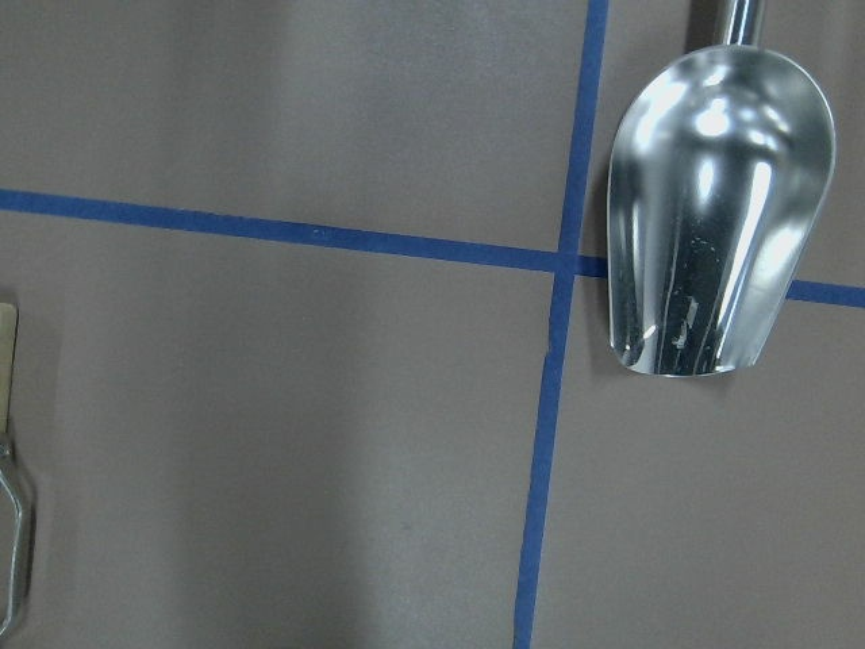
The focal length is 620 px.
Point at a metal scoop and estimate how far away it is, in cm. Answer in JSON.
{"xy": [722, 165], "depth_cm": 27.0}
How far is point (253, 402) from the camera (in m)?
0.305
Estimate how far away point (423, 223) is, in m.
0.305
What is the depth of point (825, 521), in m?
0.316
